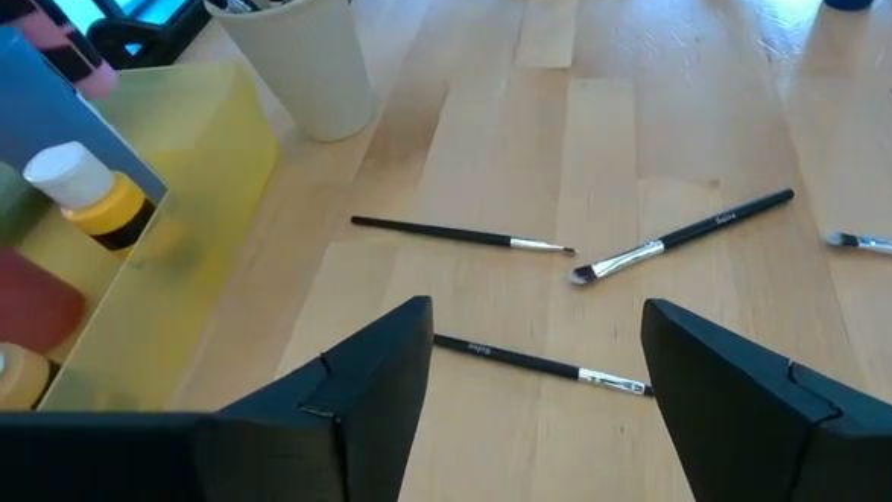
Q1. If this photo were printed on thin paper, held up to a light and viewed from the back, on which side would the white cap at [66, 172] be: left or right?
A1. Right

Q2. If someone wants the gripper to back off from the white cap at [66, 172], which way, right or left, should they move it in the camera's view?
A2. Right

